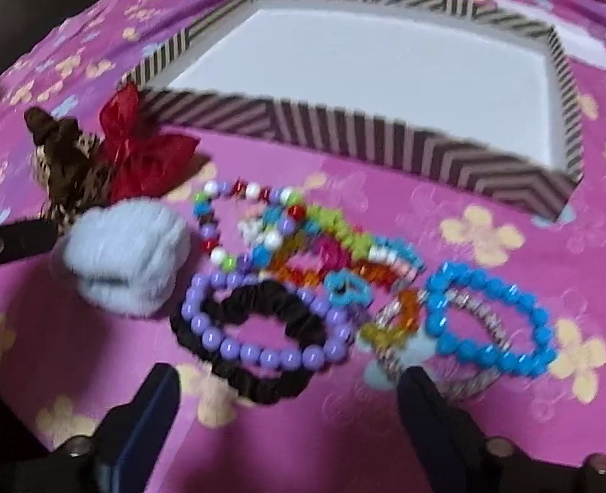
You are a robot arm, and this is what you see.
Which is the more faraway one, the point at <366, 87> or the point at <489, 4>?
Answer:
The point at <489, 4>.
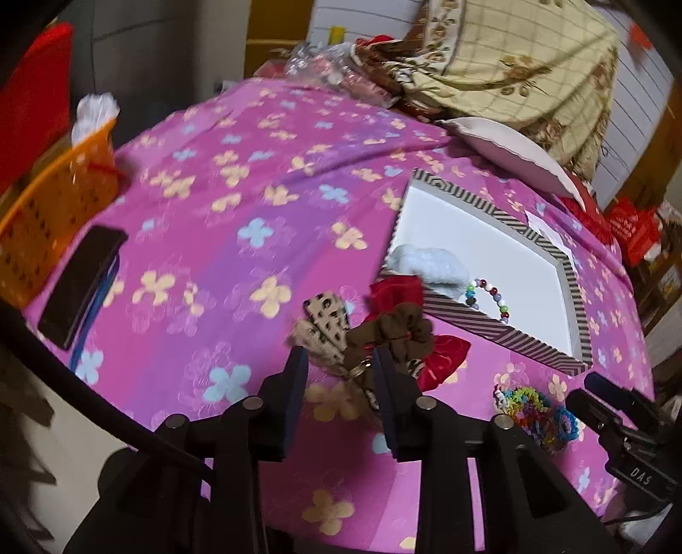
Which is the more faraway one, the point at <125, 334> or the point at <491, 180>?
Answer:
The point at <491, 180>.
